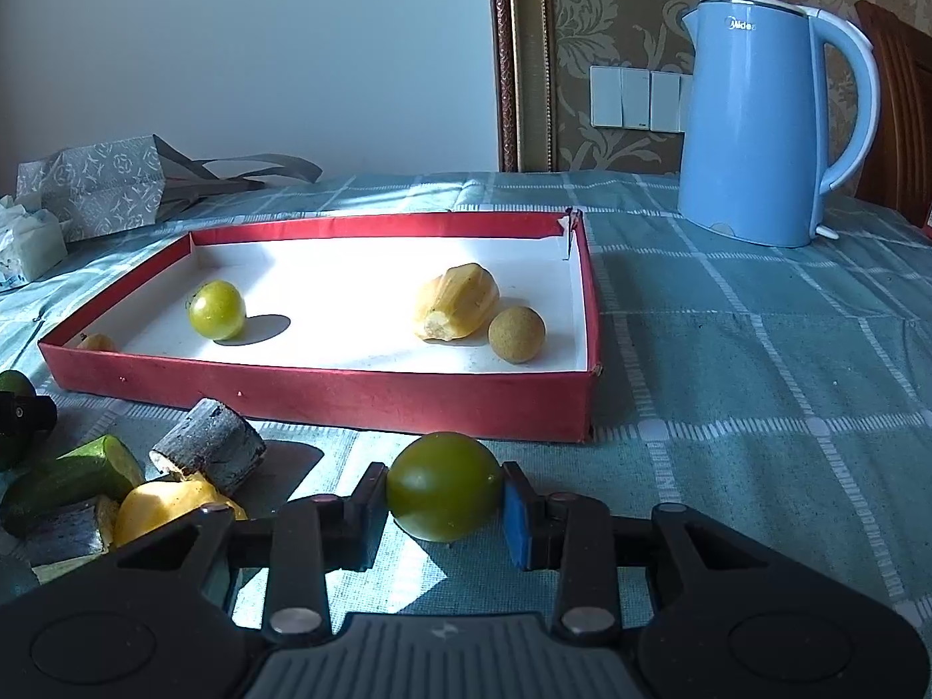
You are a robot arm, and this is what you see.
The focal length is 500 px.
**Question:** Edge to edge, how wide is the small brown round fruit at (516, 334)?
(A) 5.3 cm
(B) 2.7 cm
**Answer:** B

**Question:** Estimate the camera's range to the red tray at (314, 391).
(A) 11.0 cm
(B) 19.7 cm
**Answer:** B

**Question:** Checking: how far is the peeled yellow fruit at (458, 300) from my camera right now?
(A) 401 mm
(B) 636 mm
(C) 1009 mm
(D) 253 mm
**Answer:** D

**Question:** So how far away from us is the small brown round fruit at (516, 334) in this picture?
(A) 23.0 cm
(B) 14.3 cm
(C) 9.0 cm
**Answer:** A

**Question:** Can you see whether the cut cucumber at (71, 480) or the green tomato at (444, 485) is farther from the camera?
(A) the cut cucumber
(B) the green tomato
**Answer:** A

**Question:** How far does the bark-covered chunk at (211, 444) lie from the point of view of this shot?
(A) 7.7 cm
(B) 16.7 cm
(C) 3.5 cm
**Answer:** B

